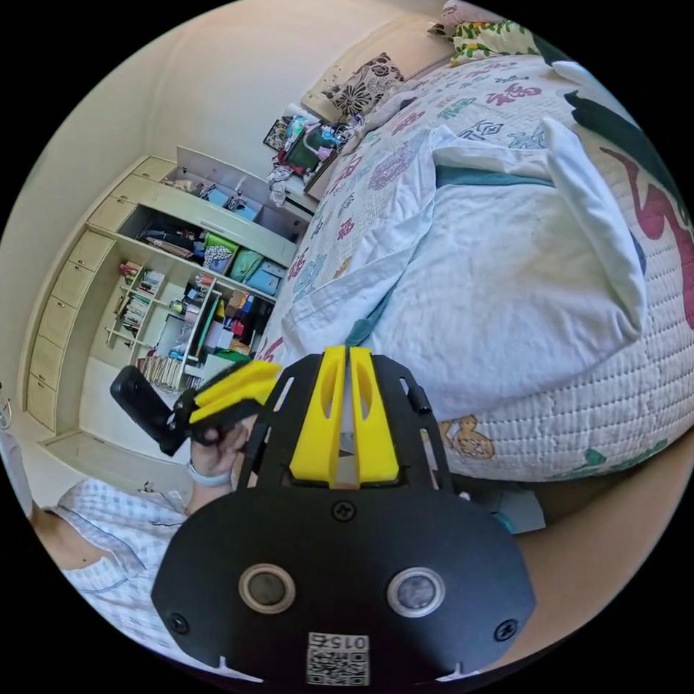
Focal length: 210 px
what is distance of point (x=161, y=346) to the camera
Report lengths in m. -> 1.51 m
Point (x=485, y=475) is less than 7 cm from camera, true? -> nope
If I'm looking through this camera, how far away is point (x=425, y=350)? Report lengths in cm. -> 12 cm
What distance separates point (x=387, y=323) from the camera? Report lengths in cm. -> 16 cm
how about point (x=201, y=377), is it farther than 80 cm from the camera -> yep
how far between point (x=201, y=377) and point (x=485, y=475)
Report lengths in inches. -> 79 in
